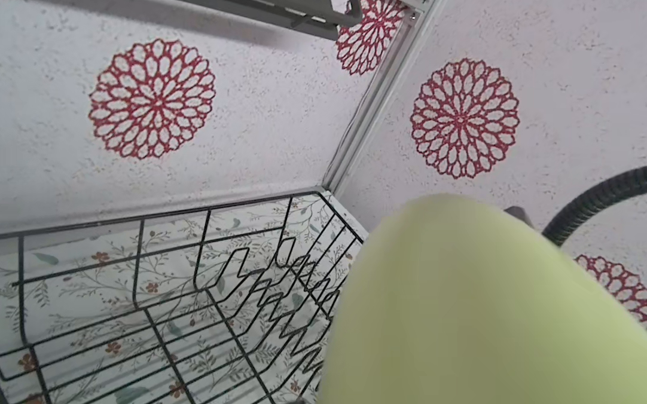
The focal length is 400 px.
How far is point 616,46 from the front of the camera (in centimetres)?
57.7

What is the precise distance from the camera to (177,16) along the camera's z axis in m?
0.465

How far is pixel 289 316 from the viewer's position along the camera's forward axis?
1.853 ft

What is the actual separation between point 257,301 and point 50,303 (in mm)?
237

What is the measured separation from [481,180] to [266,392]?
1.690ft

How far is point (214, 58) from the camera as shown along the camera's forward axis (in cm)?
53.2

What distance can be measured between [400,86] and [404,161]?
5.64 inches

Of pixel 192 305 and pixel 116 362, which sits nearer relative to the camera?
pixel 116 362

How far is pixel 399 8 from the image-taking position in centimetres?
70.8

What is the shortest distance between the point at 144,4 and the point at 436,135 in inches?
21.58

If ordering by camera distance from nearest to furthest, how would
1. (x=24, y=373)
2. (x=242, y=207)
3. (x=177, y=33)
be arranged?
(x=24, y=373), (x=177, y=33), (x=242, y=207)

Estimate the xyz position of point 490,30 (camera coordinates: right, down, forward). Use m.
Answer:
(0.291, -0.281, 0.686)

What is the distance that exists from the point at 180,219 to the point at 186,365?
0.229 metres

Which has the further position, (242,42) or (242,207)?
(242,207)

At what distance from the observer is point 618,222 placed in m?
0.608

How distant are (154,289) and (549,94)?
0.652 m

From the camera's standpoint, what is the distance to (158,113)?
0.529 m

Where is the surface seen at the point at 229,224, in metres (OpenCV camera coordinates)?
(-0.153, 0.034, 0.658)

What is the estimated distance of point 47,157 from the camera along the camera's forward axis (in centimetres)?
46.8

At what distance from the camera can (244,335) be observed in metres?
0.513

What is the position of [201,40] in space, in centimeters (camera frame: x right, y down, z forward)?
(-15.2, -18.9, 50.3)

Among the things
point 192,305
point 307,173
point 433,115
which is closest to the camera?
point 192,305

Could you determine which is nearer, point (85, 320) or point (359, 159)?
point (85, 320)
